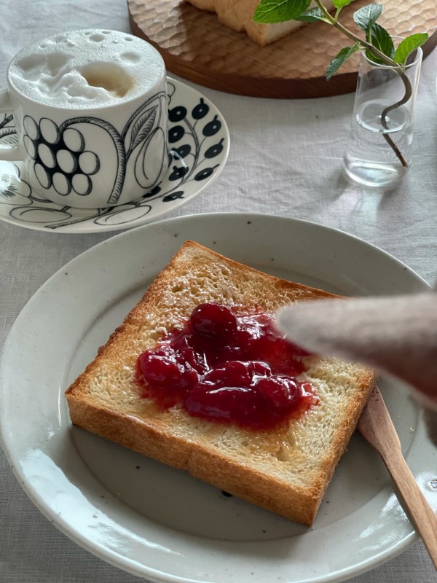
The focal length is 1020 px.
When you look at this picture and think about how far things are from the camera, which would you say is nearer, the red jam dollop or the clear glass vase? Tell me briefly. The red jam dollop is the nearer one.
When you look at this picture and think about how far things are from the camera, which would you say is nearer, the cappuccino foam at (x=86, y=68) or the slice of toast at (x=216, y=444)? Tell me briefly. The slice of toast is the nearer one.
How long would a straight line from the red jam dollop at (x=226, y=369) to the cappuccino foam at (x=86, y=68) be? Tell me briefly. Roughly 18.2 centimetres in a straight line.
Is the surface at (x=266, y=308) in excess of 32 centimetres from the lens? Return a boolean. true
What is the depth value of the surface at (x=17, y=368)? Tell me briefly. I'd estimate 47.1 centimetres.
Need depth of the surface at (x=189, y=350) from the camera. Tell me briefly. Roughly 47.7 centimetres from the viewpoint.
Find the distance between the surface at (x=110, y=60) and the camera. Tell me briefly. The surface at (x=110, y=60) sits about 53.6 centimetres away.
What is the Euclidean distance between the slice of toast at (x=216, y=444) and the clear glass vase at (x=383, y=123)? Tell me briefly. Roughly 25.0 centimetres in a straight line.
